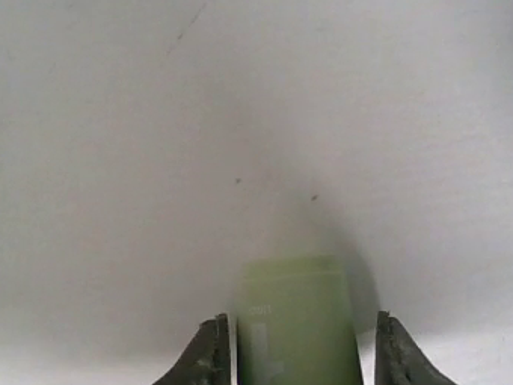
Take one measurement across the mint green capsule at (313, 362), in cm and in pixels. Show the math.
Physical size ~ 2.7 cm
Endpoints: (237, 362), (359, 362)
Size in pixels = 359 - 237 = 122 px
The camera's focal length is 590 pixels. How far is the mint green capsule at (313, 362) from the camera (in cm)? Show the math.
Distance from the camera = focal length * physical size / size in pixels = 590 * 2.7 / 122 = 13.1 cm
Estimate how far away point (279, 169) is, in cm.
13.9
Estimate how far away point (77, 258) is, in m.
0.143
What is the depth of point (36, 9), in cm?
13.4
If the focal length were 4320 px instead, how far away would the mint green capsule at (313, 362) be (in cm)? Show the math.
Distance from the camera = focal length * physical size / size in pixels = 4320 * 2.7 / 122 = 95.6 cm
